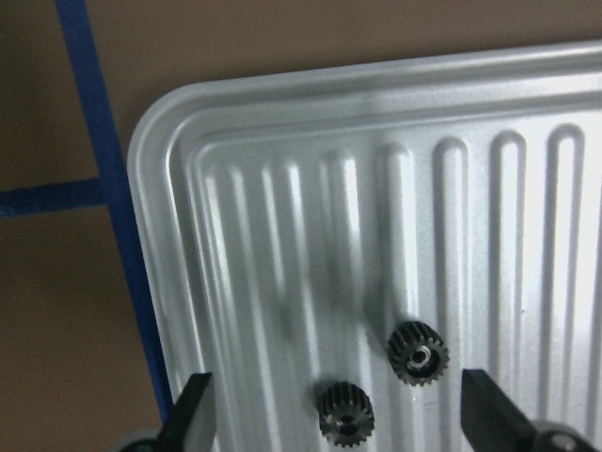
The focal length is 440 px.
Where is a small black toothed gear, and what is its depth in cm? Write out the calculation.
Position in the image: (419, 353)
Endpoints: (399, 326), (433, 379)
Size in pixels = √((433 − 399)² + (379 − 326)²) = 63 px
Actual size ≈ 2.3 cm
Depth = focal length × actual size / size in pixels = 440 × 2.3 / 63 = 16.1 cm
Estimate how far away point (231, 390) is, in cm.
17.8
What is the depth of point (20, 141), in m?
0.156
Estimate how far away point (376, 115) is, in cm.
15.2
